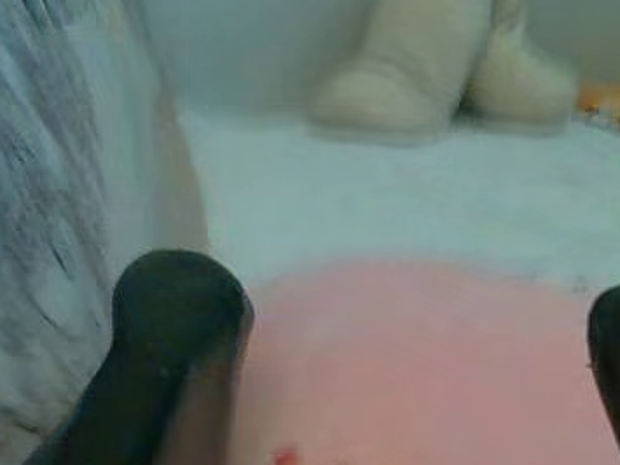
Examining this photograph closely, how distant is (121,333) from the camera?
0.086m

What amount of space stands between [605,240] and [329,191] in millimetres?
332

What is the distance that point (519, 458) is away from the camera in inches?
8.41

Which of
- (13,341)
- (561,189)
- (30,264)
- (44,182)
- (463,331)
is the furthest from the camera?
(561,189)

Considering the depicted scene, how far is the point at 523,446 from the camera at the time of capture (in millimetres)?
219

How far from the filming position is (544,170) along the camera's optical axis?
988mm

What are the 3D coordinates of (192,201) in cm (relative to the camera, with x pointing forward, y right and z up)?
(80.8, -12.8, 3.3)

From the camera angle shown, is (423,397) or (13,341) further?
(423,397)

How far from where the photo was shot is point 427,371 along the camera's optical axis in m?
0.258

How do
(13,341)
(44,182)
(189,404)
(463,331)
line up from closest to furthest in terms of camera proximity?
(189,404) → (13,341) → (44,182) → (463,331)

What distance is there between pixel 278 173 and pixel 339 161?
0.101 m

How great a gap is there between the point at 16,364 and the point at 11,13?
0.150m

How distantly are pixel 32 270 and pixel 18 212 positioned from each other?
0.016m

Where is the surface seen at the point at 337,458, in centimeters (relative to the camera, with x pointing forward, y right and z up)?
(21.7, 0.9, -6.9)

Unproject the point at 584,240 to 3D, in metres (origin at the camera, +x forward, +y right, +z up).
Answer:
(0.759, 0.301, -0.009)

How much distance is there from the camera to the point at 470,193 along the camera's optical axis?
891 millimetres

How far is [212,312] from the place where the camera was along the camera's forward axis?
0.300 feet

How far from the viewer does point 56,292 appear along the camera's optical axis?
214mm

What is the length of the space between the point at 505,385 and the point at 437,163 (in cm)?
78.2

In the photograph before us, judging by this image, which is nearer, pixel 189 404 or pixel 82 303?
pixel 189 404

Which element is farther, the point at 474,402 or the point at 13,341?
the point at 474,402

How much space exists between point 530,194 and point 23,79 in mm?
743

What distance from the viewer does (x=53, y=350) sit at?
7.55 inches
